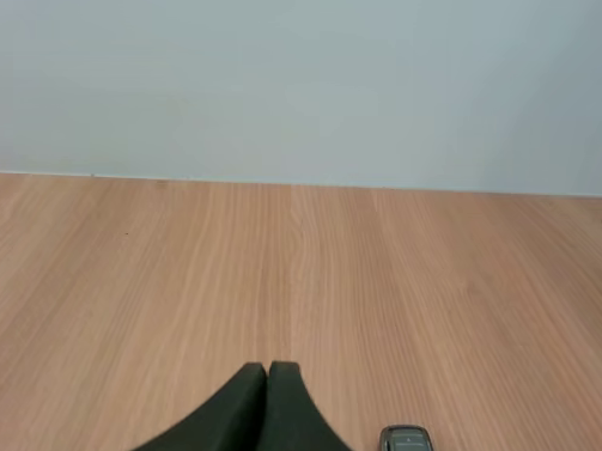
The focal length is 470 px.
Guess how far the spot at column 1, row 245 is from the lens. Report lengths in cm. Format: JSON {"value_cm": 37.3}
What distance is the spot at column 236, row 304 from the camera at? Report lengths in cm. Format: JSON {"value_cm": 32.9}
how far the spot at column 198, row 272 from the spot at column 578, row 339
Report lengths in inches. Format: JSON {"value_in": 11.1}
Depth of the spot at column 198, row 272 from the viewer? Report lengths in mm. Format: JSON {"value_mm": 357}
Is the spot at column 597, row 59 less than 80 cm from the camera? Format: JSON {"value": true}
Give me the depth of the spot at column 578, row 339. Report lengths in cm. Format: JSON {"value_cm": 31.3}
